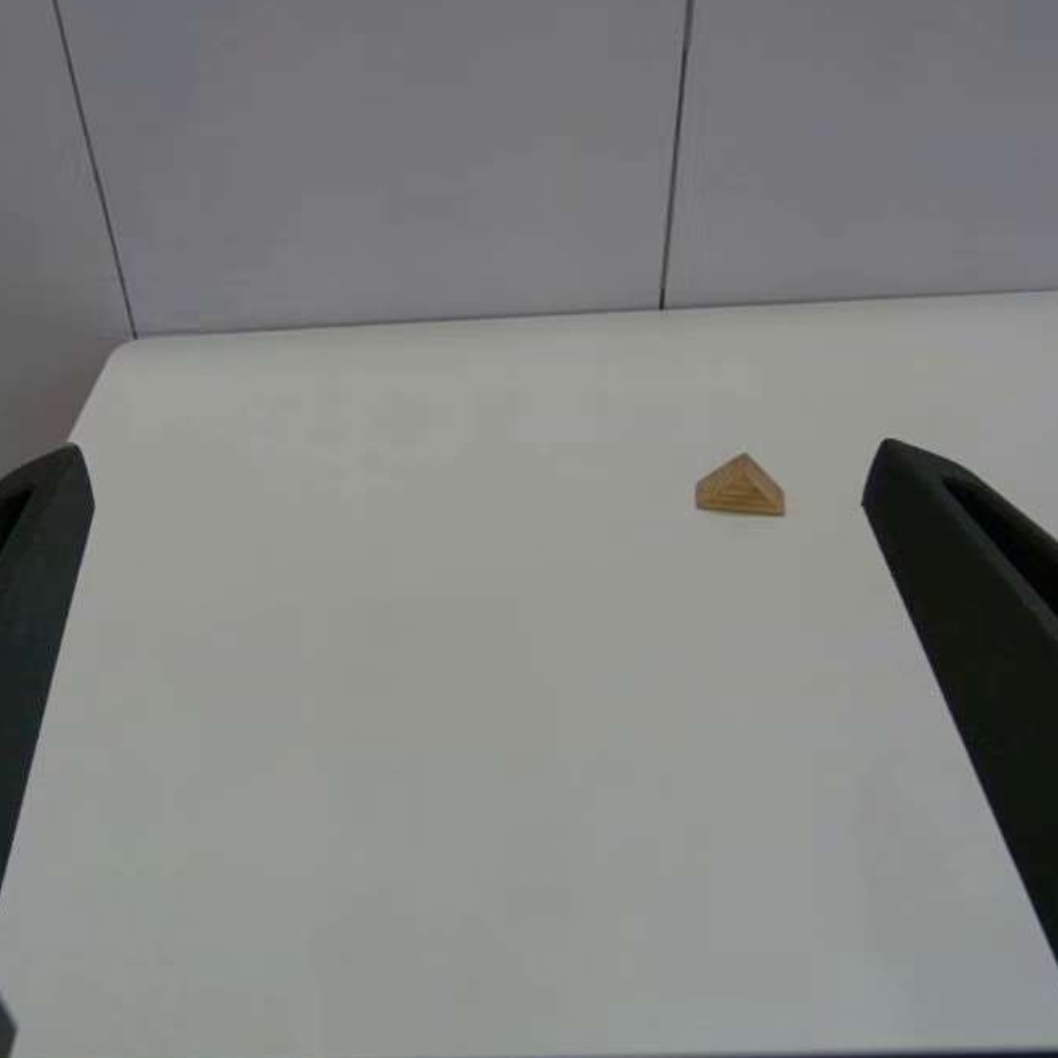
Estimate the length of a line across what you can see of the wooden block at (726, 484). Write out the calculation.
True size ≈ 4.2 cm
Endpoints: (698, 484), (776, 484)
Apparent size = 776 − 698 = 78 px
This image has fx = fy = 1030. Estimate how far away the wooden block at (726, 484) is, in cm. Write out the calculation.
Distance = focal length × true size / apparent size = 1030 × 4.2 / 78 = 55.5 cm
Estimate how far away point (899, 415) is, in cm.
64.4
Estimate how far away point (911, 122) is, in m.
0.677
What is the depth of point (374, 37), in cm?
64.0
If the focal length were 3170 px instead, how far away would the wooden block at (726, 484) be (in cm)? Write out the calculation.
Distance = focal length × true size / apparent size = 3170 × 4.2 / 78 = 170.7 cm
